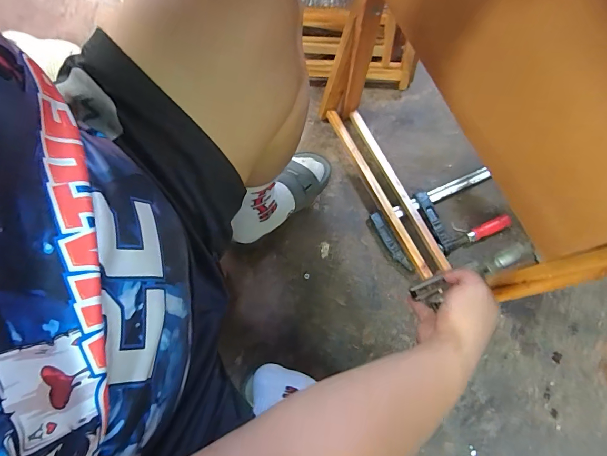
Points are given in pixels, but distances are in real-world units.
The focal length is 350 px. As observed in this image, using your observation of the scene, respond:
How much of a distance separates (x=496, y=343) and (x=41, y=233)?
31.03 inches

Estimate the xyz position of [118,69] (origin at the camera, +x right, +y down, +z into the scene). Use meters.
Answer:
(-0.170, -0.146, 0.325)

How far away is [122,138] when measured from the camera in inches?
13.31

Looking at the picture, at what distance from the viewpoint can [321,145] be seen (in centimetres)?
84.4

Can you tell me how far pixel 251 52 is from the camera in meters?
0.329

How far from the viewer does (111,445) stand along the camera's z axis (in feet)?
0.736

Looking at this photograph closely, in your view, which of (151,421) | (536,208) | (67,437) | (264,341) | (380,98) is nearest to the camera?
(67,437)

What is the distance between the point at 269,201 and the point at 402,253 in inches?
12.41

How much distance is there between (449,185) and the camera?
797 mm

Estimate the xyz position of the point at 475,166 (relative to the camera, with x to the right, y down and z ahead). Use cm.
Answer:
(40.1, -14.3, 79.9)

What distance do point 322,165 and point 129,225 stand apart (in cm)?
57.1

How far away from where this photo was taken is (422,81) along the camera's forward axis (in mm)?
871

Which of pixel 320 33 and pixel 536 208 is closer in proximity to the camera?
pixel 536 208

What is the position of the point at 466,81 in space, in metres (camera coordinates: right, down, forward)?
(0.189, -0.169, 0.396)

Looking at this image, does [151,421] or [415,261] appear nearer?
[151,421]

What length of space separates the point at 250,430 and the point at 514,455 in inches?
25.51

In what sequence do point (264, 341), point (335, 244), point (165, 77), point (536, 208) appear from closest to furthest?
point (165, 77)
point (536, 208)
point (264, 341)
point (335, 244)

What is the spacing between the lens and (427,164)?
830 mm

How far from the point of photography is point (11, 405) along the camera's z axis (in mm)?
150

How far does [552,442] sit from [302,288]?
0.574m

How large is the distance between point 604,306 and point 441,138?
51.4 cm

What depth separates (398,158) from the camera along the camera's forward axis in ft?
2.762
